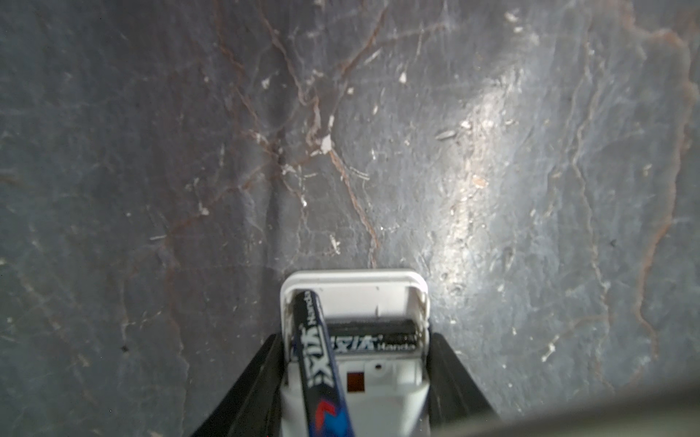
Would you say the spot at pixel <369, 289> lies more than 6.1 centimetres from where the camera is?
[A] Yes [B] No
A

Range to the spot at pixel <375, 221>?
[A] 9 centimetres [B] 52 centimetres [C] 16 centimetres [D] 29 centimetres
A

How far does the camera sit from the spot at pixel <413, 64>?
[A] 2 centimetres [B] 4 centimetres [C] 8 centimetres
C

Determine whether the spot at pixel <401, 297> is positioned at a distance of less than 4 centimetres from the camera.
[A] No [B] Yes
A

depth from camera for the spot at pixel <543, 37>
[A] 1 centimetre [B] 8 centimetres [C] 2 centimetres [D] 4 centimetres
B

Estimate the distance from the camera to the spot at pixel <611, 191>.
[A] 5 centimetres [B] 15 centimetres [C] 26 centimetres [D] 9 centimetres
D

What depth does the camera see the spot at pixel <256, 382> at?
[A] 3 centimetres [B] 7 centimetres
B

